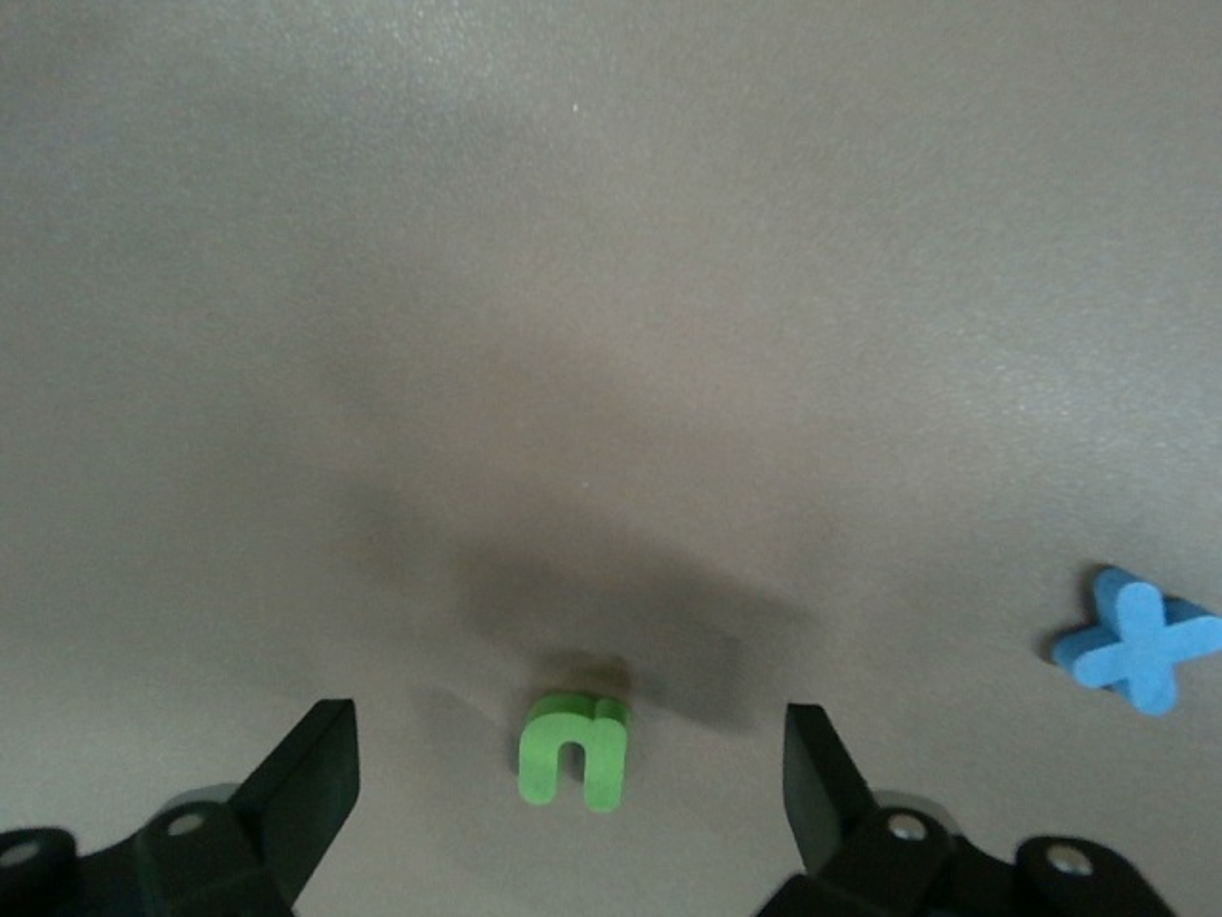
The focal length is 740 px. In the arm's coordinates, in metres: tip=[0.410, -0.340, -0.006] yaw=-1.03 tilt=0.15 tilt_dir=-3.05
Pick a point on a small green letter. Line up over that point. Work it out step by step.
Small green letter: at (583, 721)
Spot straight below the gripper: (570, 746)
Gap right in the picture ≈ 0.003 m
Gap up in the picture ≈ 0.010 m
Picture right, in the arm's axes = (cos(yaw), sin(yaw)) = (cos(-1.03), sin(-1.03)) = (0.515, -0.857)
Picture up, in the arm's axes = (-sin(yaw), cos(yaw)) = (0.857, 0.515)
Move = gap right * picture right + gap up * picture up = 0.003 * (0.515, -0.857) + 0.010 * (0.857, 0.515) = (0.010, 0.003) m
Goal = tip + move = (0.410, -0.340) + (0.010, 0.003) = (0.420, -0.337) m
Distance to move = sqrt(0.010^2 + 0.003^2) = 0.010 m
Already lined up (within 0.02 m)? 0.010 < 0.02, so yes
